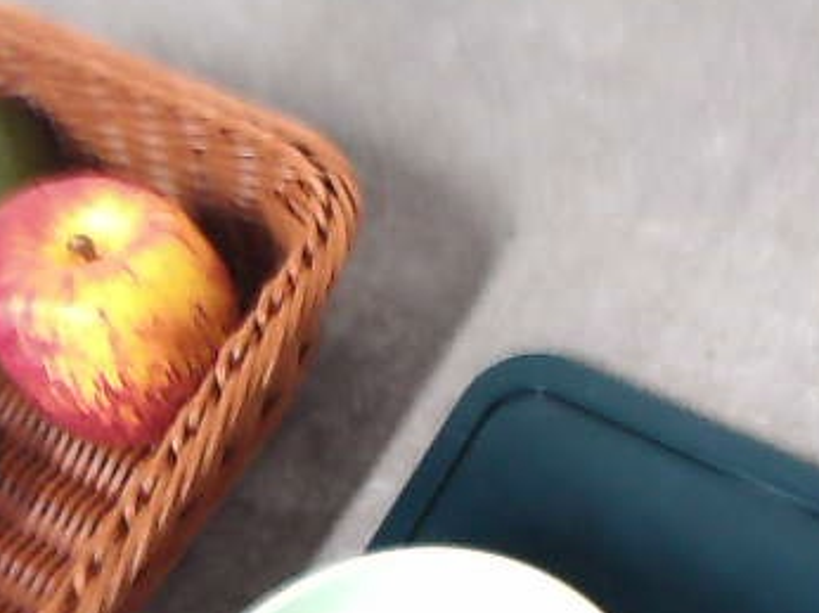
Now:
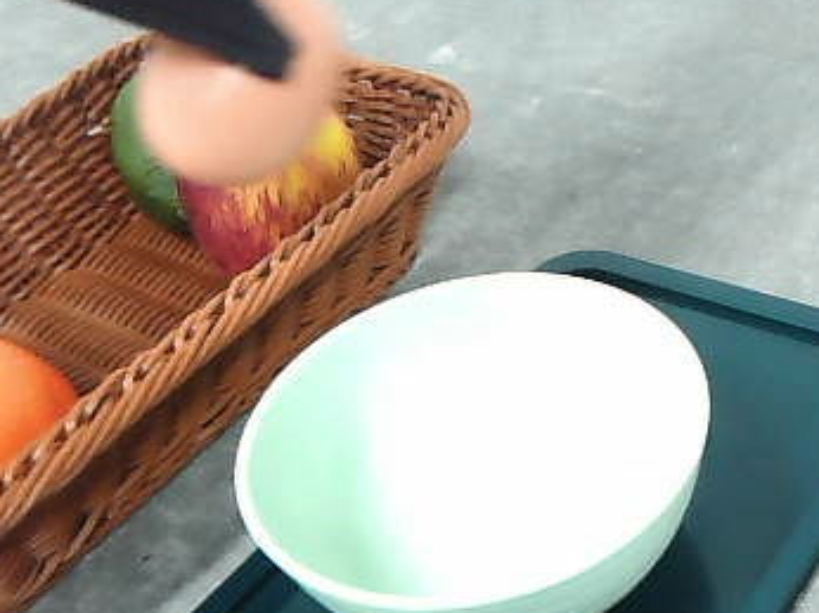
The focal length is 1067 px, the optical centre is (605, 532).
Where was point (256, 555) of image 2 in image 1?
out of view
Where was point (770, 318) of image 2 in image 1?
[765, 485]
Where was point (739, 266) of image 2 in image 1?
[726, 370]
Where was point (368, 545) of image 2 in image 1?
out of view
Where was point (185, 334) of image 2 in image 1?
out of view
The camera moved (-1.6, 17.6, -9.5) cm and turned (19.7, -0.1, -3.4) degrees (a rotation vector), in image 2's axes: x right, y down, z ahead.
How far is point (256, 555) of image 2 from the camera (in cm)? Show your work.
In image 1: out of view, so can't triangulate
Estimated depth ≈ 35.9 cm
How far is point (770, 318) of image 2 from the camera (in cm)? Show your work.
In image 1: (765, 485)
Lens distortion: small
Corrected for the turn = (765, 485) rotated by (-19.7, 0.1, 3.4) degrees = (766, 872)
Shift in y = 872 − 318 = 554 px
Pixels from centre = 872 − 532 = 340 px
Depth = (focal length × move down − pixels from centre × move ahead) ÷ shift = (1067 × 17.6 − 340 × (-9.5)) ÷ 554 = (18779.2 − (-3230)) ÷ 554 = 22009.2 ÷ 554 = 39.7 cm
